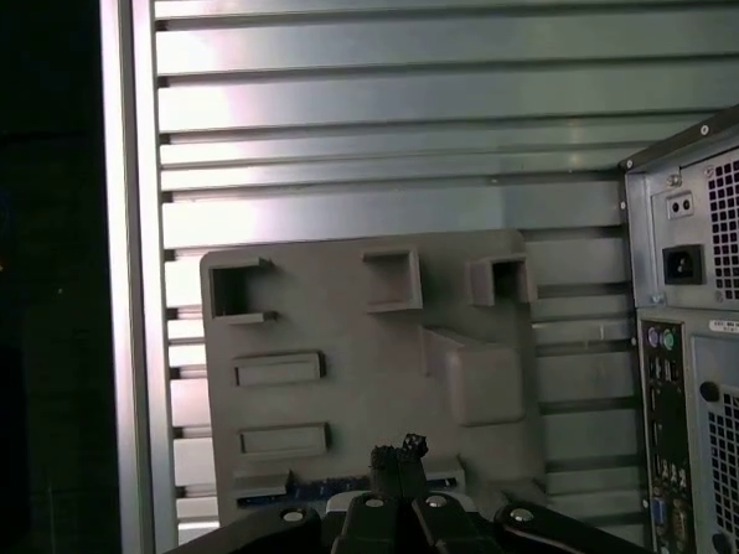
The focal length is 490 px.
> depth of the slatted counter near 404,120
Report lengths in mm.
The camera sees the slatted counter near 404,120 at a depth of 337 millimetres.
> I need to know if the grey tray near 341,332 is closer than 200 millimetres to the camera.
No.
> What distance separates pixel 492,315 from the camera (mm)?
The z-distance from the camera to pixel 492,315 is 330 millimetres.
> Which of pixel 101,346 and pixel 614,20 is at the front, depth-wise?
Looking at pixel 101,346 and pixel 614,20, the camera sits closer to pixel 614,20.
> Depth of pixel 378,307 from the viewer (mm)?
The z-distance from the camera to pixel 378,307 is 289 millimetres.
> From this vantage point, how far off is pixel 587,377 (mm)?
Pixel 587,377 is at a depth of 337 millimetres.
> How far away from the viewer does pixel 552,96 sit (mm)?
In this image, the depth of pixel 552,96 is roughly 341 millimetres.
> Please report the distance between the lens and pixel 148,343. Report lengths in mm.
Measured from the camera, pixel 148,343 is 328 millimetres away.
